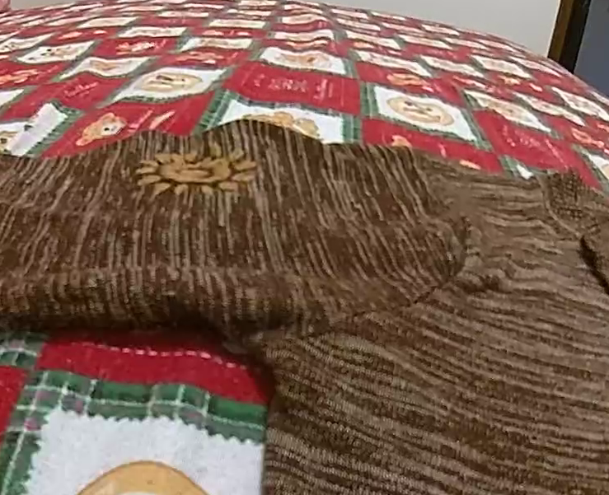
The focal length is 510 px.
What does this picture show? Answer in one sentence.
It shows a brown knitted garment with a sun-shaped design on its sleeve, lying on a red, white and green patterned cover.
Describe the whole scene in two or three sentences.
A brown knitted garment with a streaky pattern lies spread out on a festive patchwork-style cover. The cover has red and white squares with green plaid borders, and some of the squares show teddy bears. A pale wall is visible at the top of the view.
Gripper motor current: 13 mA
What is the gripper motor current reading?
The gripper motor current is 13 mA.
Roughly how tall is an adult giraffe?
An adult giraffe is usually about 4.5 to 5.5 metres tall.
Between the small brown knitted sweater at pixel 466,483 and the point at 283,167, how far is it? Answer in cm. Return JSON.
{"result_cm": 17.0}
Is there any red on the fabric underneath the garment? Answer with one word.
Yes
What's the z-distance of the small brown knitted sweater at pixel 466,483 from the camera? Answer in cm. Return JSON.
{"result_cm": 11.5}
